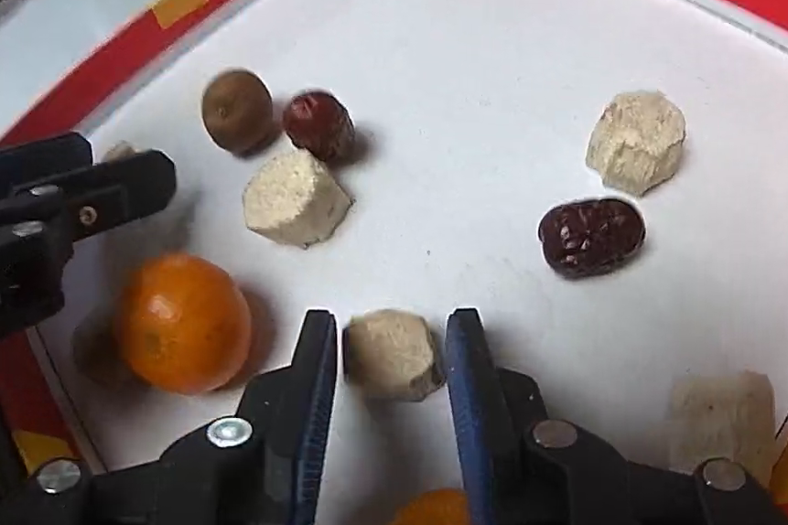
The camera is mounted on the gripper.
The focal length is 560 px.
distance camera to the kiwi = 17.2cm
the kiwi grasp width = 2.3cm
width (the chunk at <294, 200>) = 2.8cm
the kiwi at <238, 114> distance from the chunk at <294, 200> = 4.2cm
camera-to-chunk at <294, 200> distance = 14.8cm
